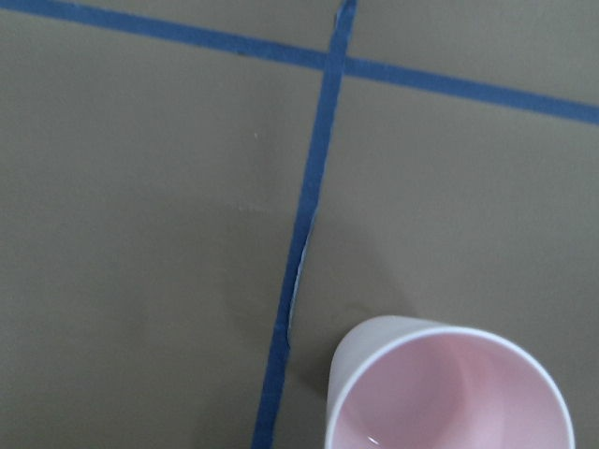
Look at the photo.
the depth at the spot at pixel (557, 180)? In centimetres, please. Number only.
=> 22.3
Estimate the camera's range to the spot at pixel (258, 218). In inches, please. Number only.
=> 8.6
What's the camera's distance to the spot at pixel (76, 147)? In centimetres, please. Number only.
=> 21.6
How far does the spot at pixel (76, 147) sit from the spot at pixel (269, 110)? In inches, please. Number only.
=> 3.8
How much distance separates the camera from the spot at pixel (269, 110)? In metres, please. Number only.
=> 0.220
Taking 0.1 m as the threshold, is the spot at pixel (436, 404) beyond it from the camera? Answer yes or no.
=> Yes
